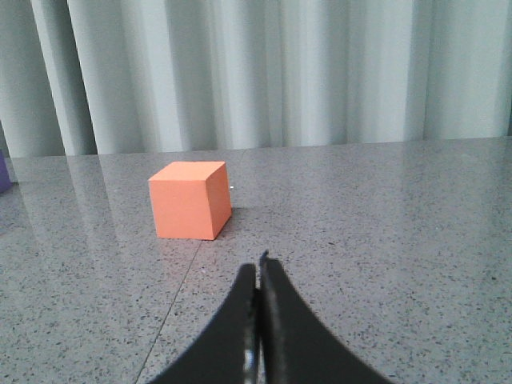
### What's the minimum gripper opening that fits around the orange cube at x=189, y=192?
8.1 cm

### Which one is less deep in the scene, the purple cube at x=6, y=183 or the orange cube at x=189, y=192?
the orange cube

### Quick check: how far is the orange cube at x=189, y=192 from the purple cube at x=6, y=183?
36.9 cm

